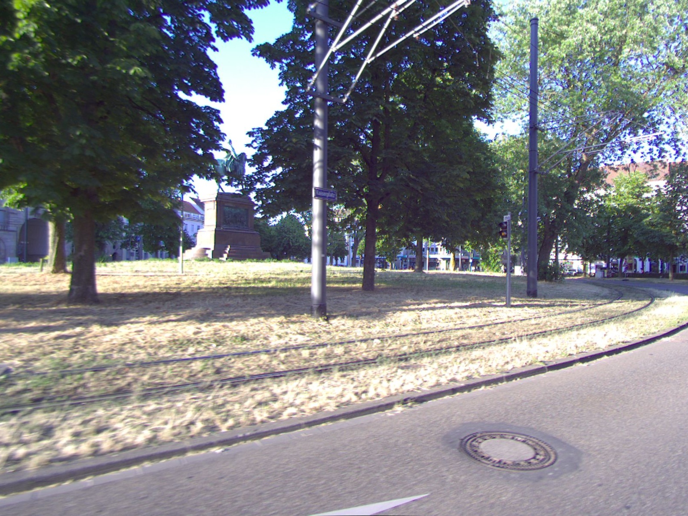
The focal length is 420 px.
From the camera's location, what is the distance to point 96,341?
24.0 ft

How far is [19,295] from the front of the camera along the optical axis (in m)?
11.4

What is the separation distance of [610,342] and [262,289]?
989 centimetres

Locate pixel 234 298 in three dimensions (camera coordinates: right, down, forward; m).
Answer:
(-3.05, 1.08, 12.06)

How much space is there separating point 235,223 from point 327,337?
3266cm

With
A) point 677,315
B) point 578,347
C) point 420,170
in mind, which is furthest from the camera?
point 420,170

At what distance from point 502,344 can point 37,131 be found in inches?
428

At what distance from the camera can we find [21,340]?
273 inches

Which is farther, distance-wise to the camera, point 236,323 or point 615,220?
point 615,220

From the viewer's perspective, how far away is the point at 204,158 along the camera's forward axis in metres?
11.5

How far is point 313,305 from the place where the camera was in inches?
393

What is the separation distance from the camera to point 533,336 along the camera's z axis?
28.5 feet

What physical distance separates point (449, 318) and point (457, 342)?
3.14 m

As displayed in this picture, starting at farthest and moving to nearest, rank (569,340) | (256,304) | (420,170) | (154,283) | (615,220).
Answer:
1. (615,220)
2. (420,170)
3. (154,283)
4. (256,304)
5. (569,340)

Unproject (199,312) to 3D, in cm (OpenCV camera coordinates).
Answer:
(-323, 118, 972)

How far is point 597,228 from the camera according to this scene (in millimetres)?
54206

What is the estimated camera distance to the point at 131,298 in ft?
38.2

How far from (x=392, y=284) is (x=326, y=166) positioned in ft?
22.8

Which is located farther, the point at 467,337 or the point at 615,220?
the point at 615,220

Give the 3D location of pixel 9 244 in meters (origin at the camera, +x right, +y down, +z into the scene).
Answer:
(-51.58, -2.03, 69.08)

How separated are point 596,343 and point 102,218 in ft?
36.2

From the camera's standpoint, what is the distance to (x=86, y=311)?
9456 millimetres

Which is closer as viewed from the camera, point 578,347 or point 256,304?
point 578,347
